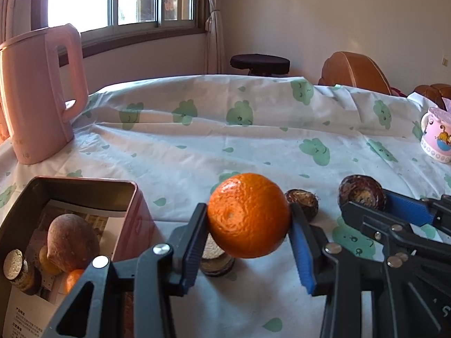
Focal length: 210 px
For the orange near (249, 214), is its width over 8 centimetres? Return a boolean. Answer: False
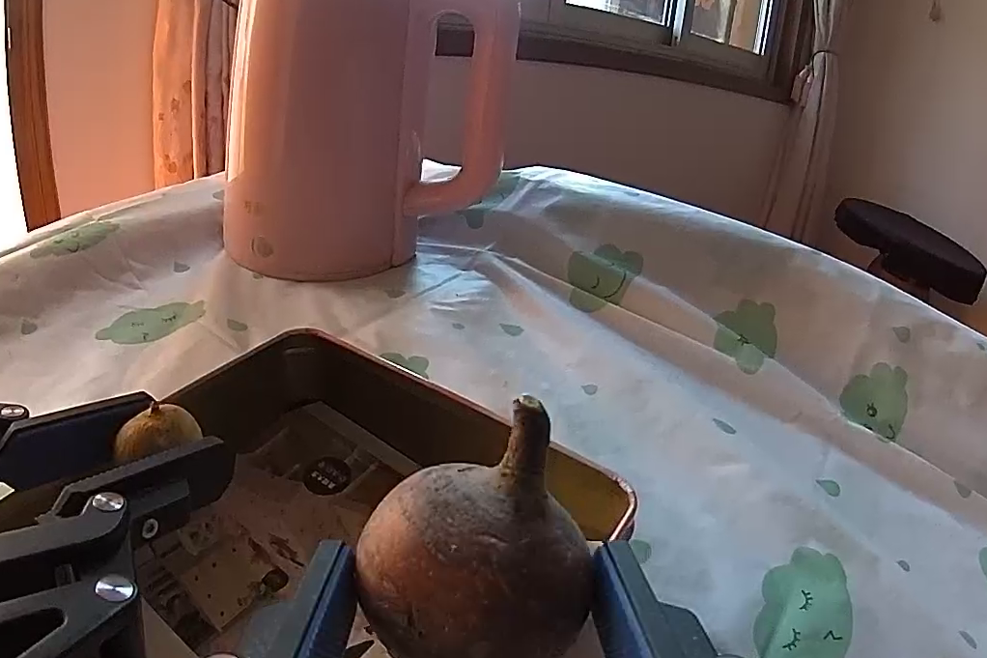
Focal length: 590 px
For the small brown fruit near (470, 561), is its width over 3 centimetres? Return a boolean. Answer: True
